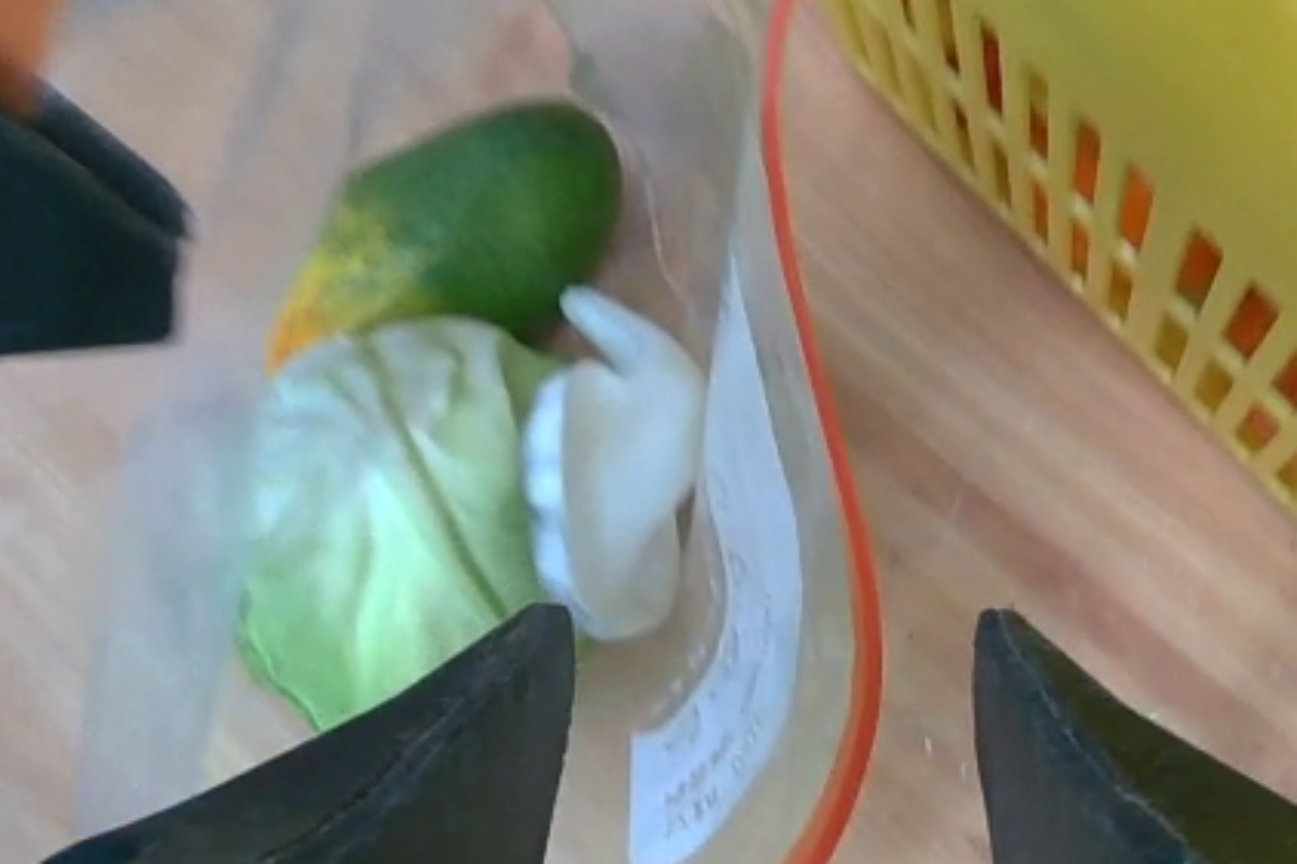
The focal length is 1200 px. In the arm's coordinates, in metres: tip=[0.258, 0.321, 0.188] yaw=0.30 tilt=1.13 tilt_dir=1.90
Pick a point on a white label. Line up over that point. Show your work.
White label: at (702, 754)
Where the gripper would land: (842, 725)
Offset right in the picture ≈ -0.017 m
Offset up in the picture ≈ -0.012 m
Picture right, in the arm's axes = (cos(yaw), sin(yaw)) = (cos(0.30), sin(0.30)) = (0.955, 0.296)
Picture up, in the arm's axes = (-sin(yaw), cos(yaw)) = (-0.296, 0.955)
Move = offset right × picture right + offset up × picture up = -0.017 × (0.955, 0.296) + (-0.012) × (-0.296, 0.955) = (-0.013, -0.016) m
Target = tip + move = (0.258, 0.321) + (-0.013, -0.016) = (0.245, 0.305) m
Length of the move = √((-0.013)² + (-0.016)²) = 0.021 m
Lined up already (within 0.02 m)? 0.021 ≥ 0.02, so no
